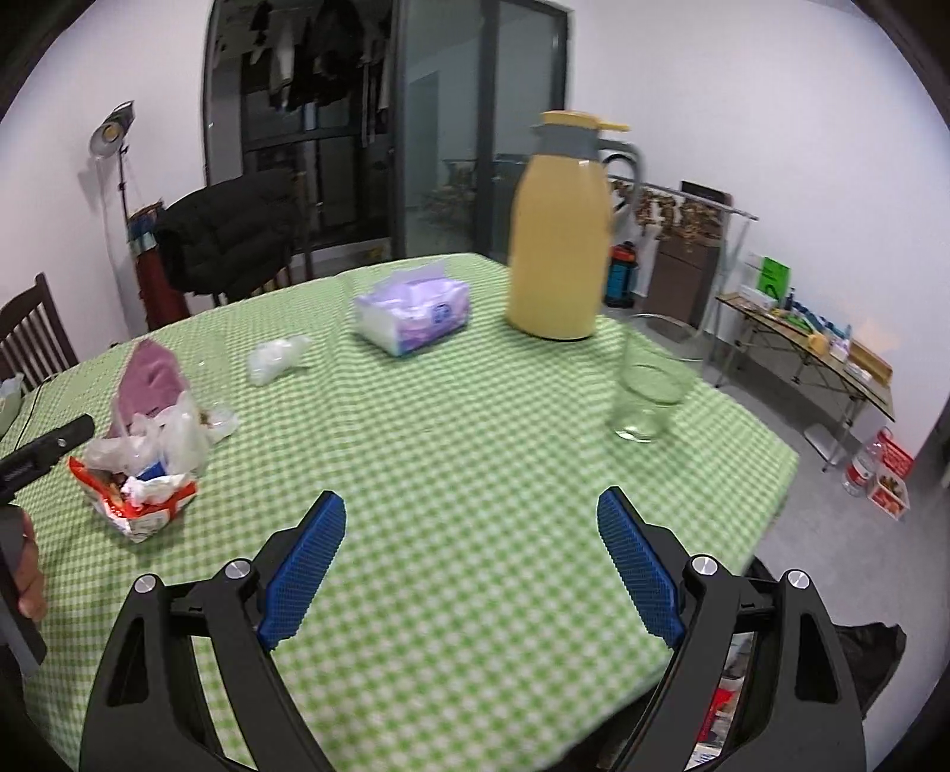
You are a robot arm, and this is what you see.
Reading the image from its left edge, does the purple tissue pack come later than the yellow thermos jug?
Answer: no
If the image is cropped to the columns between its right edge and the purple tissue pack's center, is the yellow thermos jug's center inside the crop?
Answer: yes
